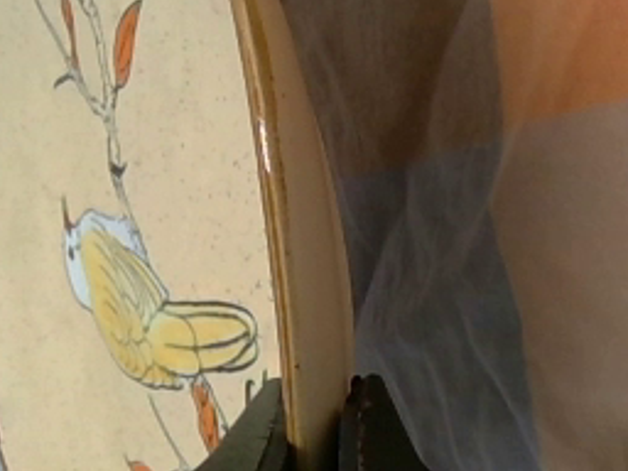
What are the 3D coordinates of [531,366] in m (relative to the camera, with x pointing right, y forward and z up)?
(0.039, 0.173, -0.024)

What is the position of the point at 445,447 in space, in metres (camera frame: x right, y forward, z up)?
(0.028, 0.203, -0.045)

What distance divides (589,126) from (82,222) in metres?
0.125

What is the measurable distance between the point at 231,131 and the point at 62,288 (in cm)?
10.2

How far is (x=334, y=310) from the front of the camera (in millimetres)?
128

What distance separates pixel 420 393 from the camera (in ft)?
0.689

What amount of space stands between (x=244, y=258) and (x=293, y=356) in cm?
5.0

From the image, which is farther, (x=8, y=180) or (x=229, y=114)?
(x=8, y=180)

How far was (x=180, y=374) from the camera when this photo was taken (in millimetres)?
195

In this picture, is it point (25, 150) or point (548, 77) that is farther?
point (25, 150)

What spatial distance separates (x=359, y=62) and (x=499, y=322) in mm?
70

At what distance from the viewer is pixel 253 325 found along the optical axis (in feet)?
0.539

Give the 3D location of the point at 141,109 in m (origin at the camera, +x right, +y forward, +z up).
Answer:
(-0.033, 0.191, 0.024)

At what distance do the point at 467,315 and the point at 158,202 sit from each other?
0.212 feet

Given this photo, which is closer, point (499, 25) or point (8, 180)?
point (499, 25)

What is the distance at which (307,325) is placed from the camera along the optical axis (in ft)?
0.395

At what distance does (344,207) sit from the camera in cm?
23.2

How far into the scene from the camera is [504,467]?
183 millimetres

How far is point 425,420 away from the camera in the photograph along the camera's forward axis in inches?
8.27

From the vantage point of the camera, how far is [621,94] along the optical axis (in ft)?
0.472

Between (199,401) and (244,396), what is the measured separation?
2.2cm
